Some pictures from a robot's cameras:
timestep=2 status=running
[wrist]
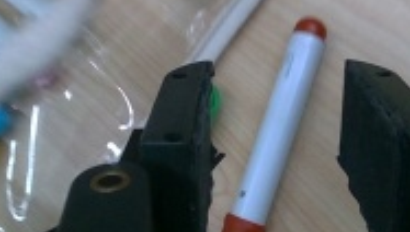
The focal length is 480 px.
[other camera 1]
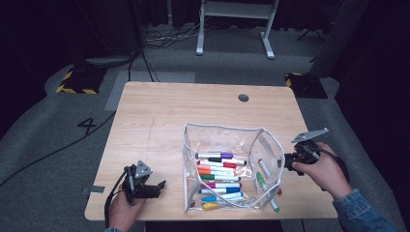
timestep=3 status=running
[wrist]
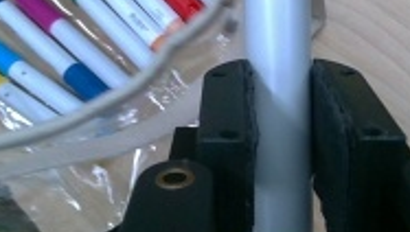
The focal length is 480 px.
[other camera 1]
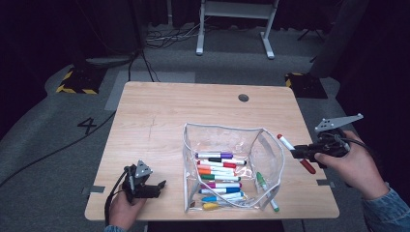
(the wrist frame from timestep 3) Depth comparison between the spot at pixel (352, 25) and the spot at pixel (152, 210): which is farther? the spot at pixel (352, 25)
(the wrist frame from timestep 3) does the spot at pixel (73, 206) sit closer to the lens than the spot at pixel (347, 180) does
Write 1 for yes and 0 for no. 0
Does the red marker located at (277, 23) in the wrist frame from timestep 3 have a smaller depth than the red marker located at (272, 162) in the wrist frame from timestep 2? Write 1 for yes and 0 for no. 1
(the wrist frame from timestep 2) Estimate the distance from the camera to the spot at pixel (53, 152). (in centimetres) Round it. 22 centimeters
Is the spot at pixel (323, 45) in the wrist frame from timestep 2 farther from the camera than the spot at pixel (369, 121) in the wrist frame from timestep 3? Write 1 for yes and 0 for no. 1
